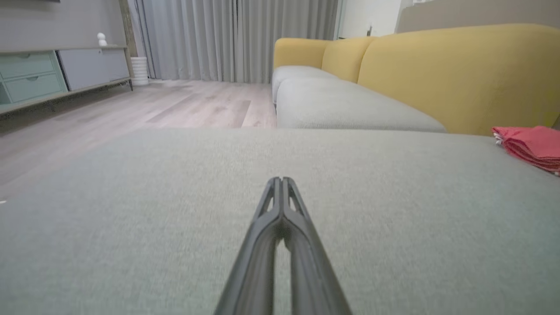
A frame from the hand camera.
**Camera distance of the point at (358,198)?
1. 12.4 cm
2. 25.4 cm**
2.

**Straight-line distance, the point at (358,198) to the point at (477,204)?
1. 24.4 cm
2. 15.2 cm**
2.

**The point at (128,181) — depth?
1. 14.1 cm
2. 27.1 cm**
2.

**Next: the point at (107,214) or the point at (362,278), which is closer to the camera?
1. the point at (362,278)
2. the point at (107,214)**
1.

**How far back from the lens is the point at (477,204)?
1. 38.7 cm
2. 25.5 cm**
2.

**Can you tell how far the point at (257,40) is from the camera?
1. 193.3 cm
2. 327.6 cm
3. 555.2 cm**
2.

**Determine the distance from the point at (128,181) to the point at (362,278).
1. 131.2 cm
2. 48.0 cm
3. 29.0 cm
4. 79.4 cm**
3.

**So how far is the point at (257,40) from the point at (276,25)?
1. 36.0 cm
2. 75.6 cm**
1.

